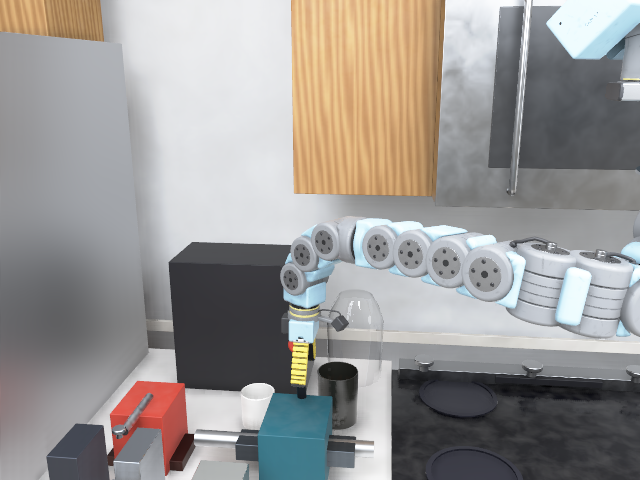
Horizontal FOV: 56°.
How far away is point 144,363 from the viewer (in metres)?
1.87

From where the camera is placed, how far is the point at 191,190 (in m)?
2.06

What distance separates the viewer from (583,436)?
147.0 cm

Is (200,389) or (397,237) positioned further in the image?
(200,389)

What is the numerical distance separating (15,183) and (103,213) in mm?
386

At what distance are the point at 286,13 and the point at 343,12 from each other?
1.826 feet

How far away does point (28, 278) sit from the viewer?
1.28 m

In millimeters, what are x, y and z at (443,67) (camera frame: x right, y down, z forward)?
(262, -365, 1272)

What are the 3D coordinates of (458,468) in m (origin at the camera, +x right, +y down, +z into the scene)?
(0.311, 0.513, 1.349)

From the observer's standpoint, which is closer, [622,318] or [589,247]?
[622,318]

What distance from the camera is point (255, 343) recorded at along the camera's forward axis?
5.430 ft

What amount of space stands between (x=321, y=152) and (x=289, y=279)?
1.280 ft

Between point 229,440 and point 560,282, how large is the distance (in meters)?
0.82

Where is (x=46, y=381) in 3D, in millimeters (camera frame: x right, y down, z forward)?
(-618, 320, 1357)

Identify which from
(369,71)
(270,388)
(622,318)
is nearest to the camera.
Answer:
(622,318)

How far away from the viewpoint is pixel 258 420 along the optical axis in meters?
1.50

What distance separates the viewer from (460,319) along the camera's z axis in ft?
6.80

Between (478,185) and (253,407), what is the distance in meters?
0.76

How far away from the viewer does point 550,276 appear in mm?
845

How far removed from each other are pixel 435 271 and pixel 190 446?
0.80 m

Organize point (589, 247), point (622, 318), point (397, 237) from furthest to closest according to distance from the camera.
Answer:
point (589, 247) > point (397, 237) > point (622, 318)

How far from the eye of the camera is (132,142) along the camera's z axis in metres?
2.04

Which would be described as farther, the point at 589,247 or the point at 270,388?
the point at 589,247
